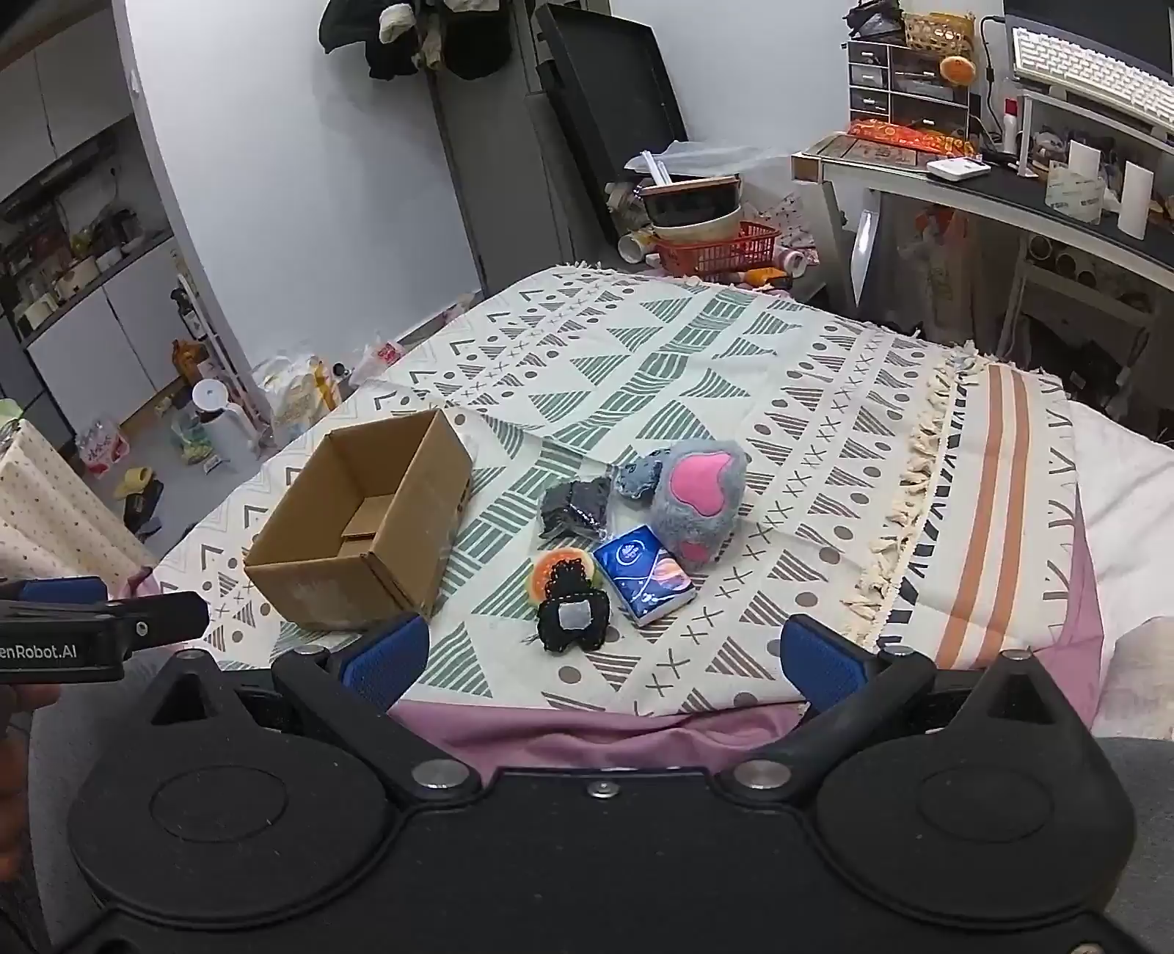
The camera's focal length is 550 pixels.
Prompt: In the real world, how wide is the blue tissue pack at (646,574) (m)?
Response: 0.052 metres

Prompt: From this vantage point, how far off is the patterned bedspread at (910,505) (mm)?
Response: 439 millimetres

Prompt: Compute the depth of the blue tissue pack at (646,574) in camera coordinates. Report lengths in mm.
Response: 417 millimetres

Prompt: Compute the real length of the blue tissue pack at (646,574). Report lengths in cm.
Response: 7.4 centimetres

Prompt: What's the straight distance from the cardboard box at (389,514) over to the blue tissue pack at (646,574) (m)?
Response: 0.204 metres

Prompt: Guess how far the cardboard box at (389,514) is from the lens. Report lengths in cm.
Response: 40.2 centimetres

